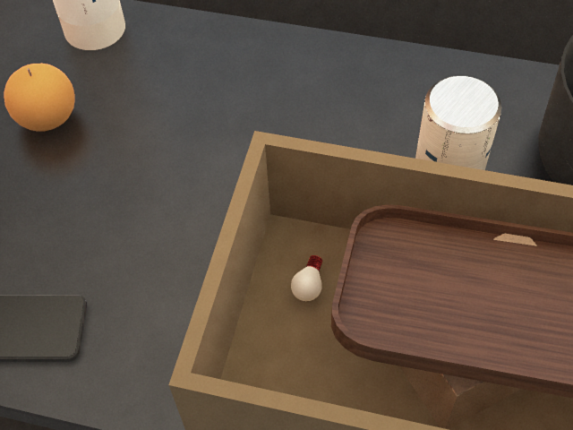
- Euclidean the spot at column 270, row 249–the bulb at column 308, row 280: 72 mm
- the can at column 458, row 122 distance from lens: 801 mm
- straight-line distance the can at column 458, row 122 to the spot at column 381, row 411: 281 mm
